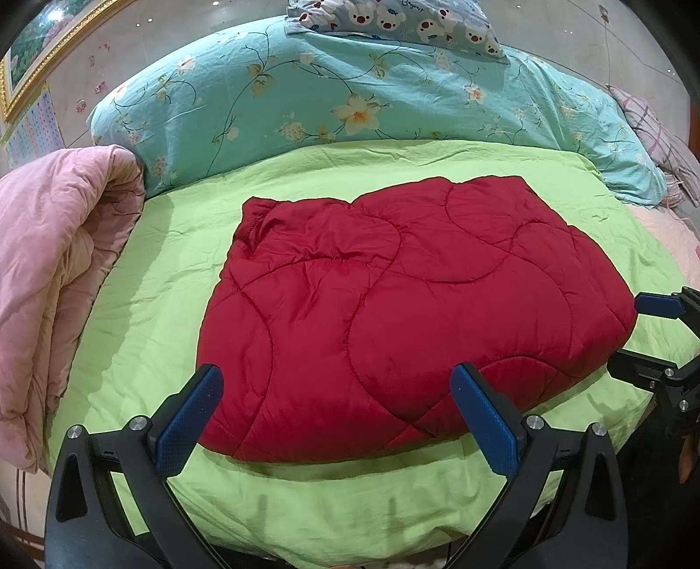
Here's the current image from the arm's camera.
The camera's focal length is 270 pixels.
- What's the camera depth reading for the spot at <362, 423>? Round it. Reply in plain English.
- 0.17 m, roughly.
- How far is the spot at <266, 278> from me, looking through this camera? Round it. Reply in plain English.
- 0.25 m, roughly.
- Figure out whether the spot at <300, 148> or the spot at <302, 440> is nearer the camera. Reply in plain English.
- I'd say the spot at <302, 440>.
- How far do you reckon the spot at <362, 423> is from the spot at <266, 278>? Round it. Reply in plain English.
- I get 0.16 m.
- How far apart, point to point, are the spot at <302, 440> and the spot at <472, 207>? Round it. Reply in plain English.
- Estimated: 0.30 m.
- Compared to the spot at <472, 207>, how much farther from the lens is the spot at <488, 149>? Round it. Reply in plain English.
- My estimate is 0.27 m.
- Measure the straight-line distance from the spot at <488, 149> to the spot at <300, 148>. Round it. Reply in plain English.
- About 0.47 m apart.
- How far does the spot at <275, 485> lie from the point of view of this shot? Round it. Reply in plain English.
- It's roughly 0.19 m from the lens.
